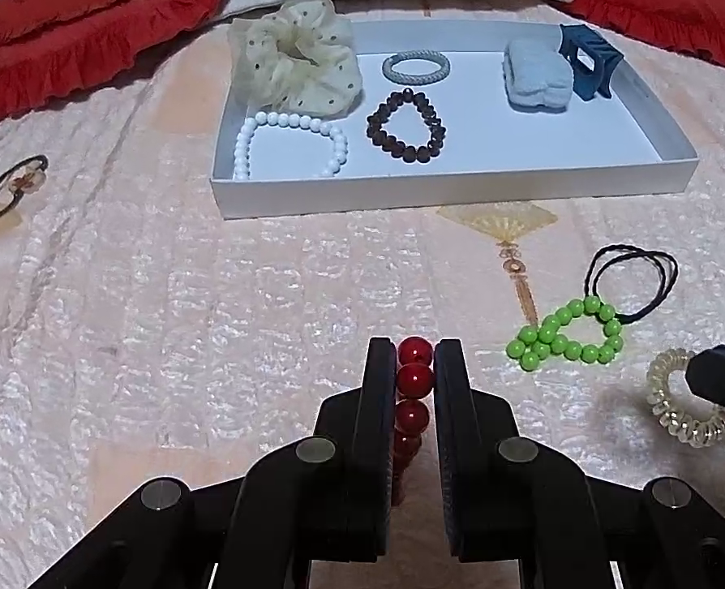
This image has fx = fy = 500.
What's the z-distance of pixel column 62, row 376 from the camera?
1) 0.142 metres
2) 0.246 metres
2
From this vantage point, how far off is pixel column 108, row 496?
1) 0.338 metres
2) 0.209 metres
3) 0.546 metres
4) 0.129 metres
2
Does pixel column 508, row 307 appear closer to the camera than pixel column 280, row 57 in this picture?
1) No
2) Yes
2
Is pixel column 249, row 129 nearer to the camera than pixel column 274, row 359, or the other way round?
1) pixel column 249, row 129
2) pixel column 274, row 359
2
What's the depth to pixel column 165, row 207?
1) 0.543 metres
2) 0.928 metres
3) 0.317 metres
3
